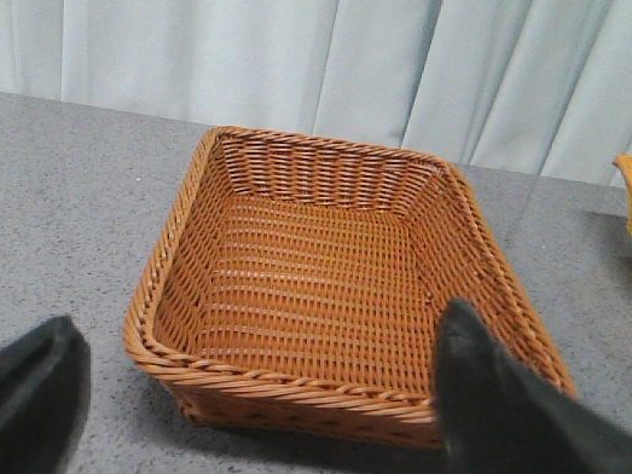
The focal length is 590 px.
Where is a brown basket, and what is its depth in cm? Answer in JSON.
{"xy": [311, 258], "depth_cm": 49.3}
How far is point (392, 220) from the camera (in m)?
0.575
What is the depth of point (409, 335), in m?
0.423
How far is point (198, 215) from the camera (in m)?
0.453
